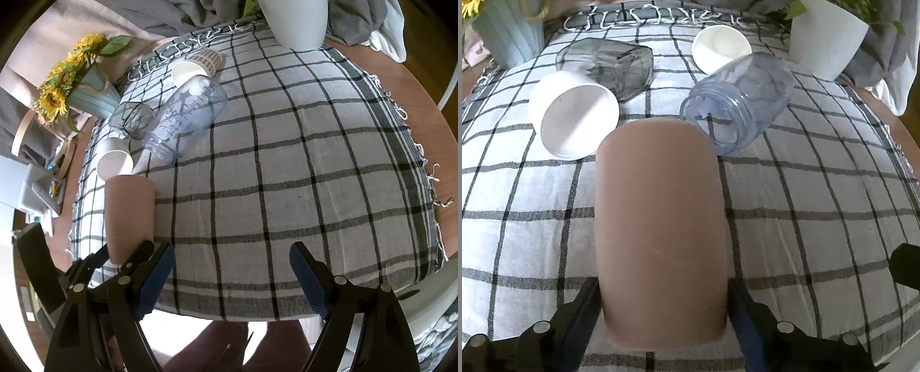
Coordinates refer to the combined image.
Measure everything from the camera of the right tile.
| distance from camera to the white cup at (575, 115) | 17cm |
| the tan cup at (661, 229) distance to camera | 9cm |
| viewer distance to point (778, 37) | 43cm |
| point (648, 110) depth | 23cm |
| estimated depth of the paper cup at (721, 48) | 26cm |
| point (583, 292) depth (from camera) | 9cm |
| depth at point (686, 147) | 11cm |
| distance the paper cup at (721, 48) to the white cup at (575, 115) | 20cm |
